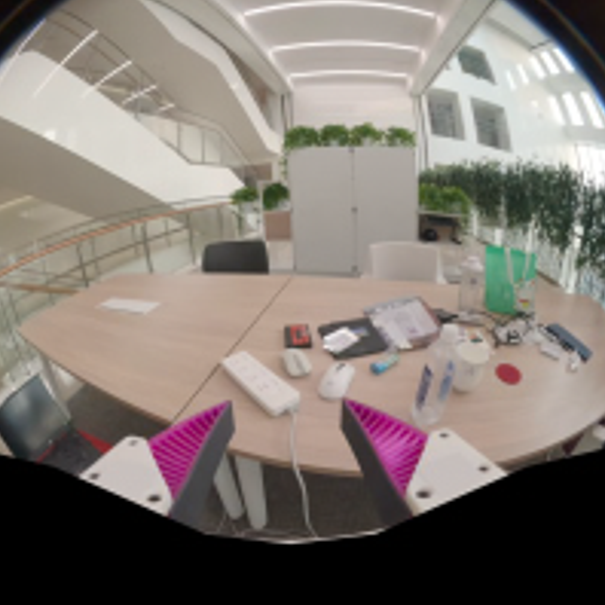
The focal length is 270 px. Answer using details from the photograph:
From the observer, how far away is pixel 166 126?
10.667ft

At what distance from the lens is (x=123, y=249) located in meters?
2.931

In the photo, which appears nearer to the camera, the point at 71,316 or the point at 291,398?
the point at 291,398

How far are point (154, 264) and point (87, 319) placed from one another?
3.014 metres

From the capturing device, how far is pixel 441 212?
2.853 meters

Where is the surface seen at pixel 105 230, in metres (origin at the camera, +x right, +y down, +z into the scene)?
(-2.399, -0.881, 2.510)

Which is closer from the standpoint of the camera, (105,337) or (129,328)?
(105,337)

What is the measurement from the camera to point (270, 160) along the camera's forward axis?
7.100 meters

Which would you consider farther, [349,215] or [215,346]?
[349,215]

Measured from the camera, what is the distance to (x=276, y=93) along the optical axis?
6.242 metres

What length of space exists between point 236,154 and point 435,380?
22.680ft

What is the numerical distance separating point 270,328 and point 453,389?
0.583m

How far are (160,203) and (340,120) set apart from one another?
5.954 metres

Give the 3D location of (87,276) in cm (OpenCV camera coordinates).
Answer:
(-249.2, -30.0, 232.6)

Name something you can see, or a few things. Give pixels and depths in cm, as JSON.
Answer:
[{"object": "long wooden table", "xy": [163, 343], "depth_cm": 77.8}, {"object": "white power strip", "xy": [261, 383], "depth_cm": 57.0}, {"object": "translucent green container", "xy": [502, 276], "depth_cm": 81.5}]

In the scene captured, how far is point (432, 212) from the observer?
2881mm

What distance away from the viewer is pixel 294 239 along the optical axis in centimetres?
325.2

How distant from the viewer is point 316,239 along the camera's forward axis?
320.5cm
